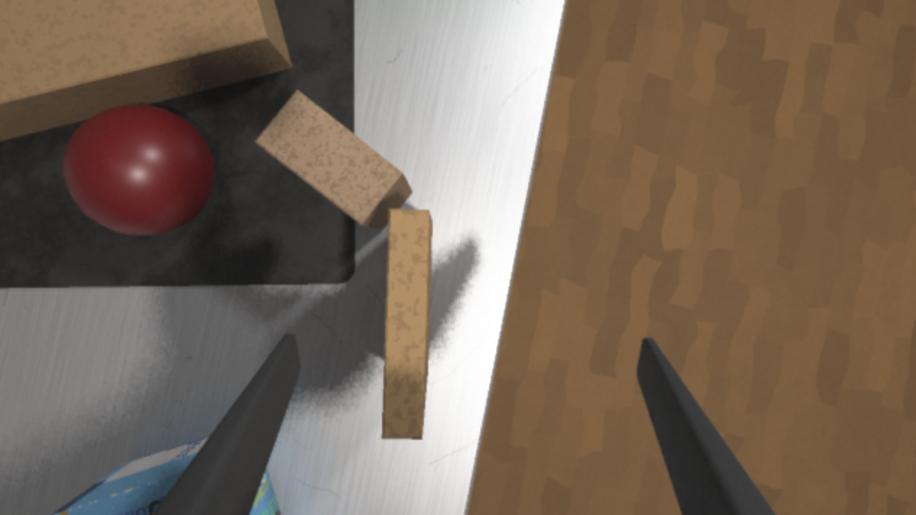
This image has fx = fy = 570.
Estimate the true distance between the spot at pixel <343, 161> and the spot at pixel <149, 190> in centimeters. 9 cm
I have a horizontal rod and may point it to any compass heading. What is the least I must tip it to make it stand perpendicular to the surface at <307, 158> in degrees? 90 deg
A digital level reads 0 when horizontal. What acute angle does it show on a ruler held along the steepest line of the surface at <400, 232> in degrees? 0 deg
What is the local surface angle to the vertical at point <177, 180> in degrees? 36 deg
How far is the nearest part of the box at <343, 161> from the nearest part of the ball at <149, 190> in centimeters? 4 cm
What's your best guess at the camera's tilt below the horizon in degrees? 88 deg
